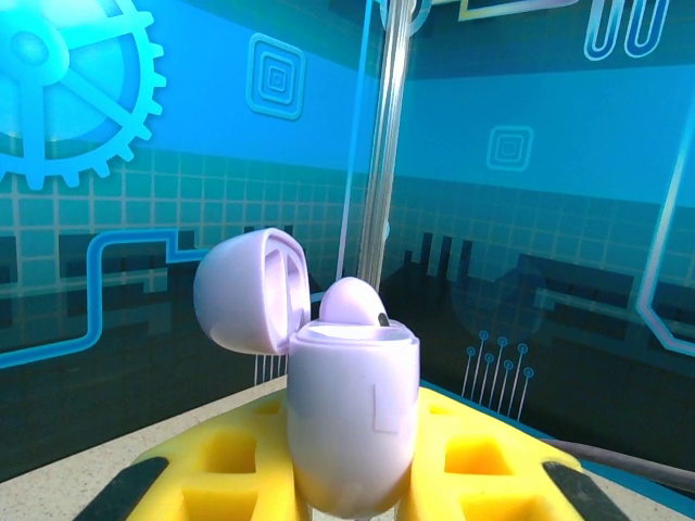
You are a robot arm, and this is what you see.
Depth of the lavender charging case at (353, 423) from the viewer? Round it.
Answer: 3 inches
Does the aluminium frame post at (386, 163) lie beyond 19 inches of the camera? Reply YES or NO.
Answer: YES
What's the distance from my viewpoint to the point at (580, 168)? Round it.
Answer: 26 inches
Checking: how far is the point at (79, 229) from my camera right now? Round it.
Answer: 20 inches
i need the depth for the point at (131, 100)
Round it.
Answer: 21 inches
camera to the point at (105, 24) distance pls
Round it.
Answer: 19 inches
Checking: how far is the point at (351, 50) from the aluminium frame post at (386, 163)? Round it.
Answer: 9 inches
